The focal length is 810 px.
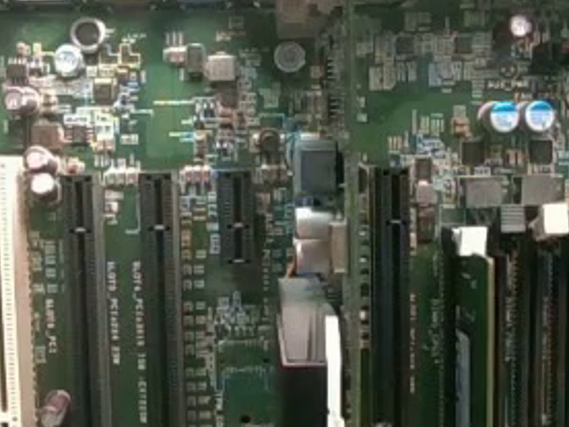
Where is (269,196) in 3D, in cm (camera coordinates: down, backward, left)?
(-0.4, -21.9, 0.4)

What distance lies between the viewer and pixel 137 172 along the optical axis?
21.7 centimetres

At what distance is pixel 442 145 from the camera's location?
0.220 m

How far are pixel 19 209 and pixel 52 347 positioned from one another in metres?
0.039

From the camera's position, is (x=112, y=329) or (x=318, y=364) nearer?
(x=318, y=364)

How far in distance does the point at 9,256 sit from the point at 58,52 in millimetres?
55

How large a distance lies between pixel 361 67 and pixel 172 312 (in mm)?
83

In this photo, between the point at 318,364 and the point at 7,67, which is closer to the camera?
the point at 318,364

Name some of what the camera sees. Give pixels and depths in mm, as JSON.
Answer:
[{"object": "motherboard", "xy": [217, 110], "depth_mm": 217}]

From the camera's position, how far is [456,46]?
0.715 ft

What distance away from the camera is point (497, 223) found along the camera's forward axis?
207mm

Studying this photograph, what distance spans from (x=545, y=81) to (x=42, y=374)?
0.516 feet

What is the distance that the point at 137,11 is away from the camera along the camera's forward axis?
213 millimetres

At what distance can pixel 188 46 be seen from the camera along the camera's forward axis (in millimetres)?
215

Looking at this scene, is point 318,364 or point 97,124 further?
point 97,124

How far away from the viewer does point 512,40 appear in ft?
0.713

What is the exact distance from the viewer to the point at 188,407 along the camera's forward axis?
8.80 inches

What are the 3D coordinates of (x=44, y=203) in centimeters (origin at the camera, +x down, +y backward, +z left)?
(-0.3, -21.3, 6.3)
